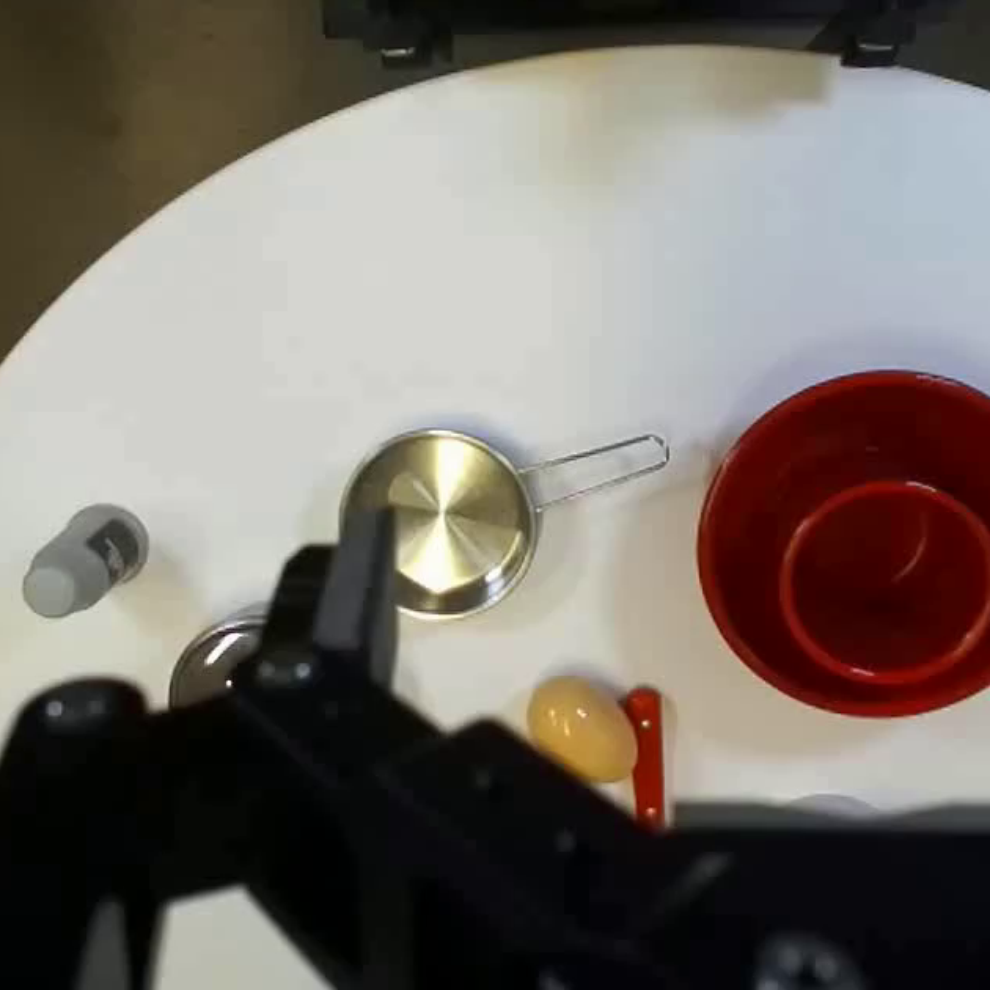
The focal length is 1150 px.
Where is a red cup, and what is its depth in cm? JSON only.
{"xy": [898, 579], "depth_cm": 56.6}
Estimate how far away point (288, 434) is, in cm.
60.5
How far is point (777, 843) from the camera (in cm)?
9.7
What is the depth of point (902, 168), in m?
0.539
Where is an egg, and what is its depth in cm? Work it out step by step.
Position in the image: (575, 720)
Edges: (533, 694), (633, 762)
Span in pixels = sqrt((633 - 533)^2 + (762 - 694)^2) = 121 px
Real span: about 6.1 cm
Depth = focal length * real span / span in pixels = 1150 * 6.1 / 121 = 58.0 cm
